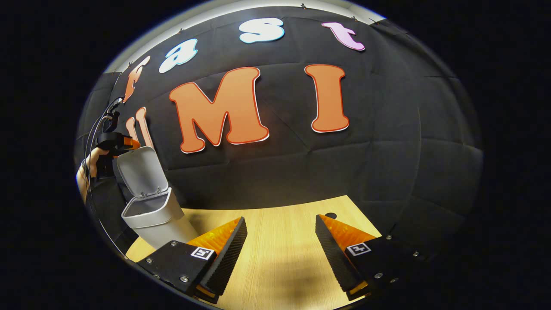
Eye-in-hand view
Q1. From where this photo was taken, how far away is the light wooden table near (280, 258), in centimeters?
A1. The light wooden table near (280, 258) sits about 32.1 centimeters away.

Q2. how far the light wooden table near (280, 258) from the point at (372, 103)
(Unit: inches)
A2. It comes to 28.6 inches.

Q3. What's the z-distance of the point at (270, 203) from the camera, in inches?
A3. 22.8 inches or so.

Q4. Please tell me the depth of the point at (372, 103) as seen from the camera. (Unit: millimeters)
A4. About 429 millimeters from the camera.

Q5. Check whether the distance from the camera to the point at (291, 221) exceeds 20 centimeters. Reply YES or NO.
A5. YES

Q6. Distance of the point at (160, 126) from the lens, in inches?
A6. Looks like 16.3 inches.

